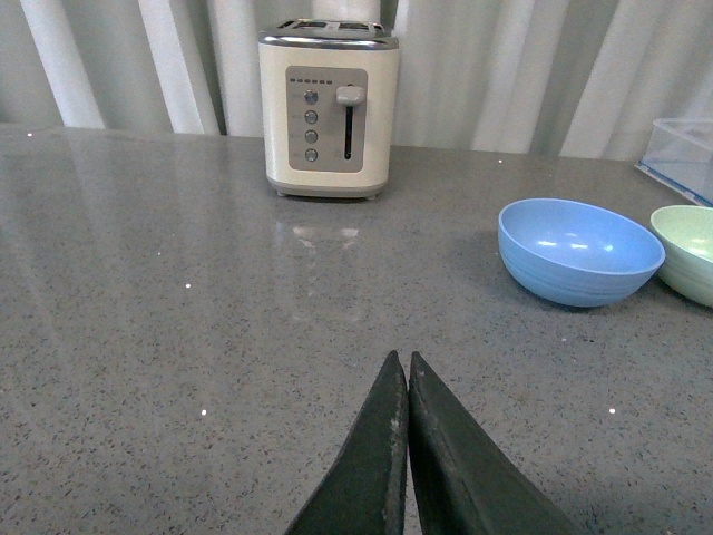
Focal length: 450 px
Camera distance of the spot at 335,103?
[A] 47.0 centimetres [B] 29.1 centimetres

[A] 47.0 centimetres

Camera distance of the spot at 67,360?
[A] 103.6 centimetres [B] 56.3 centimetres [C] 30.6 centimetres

[C] 30.6 centimetres

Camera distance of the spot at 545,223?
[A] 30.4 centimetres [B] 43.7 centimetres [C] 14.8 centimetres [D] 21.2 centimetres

[B] 43.7 centimetres

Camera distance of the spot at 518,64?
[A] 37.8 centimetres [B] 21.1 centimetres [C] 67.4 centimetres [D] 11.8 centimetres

[C] 67.4 centimetres

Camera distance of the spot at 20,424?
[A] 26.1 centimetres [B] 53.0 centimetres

[A] 26.1 centimetres

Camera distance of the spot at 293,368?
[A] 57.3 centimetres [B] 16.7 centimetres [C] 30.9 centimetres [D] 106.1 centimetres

[C] 30.9 centimetres

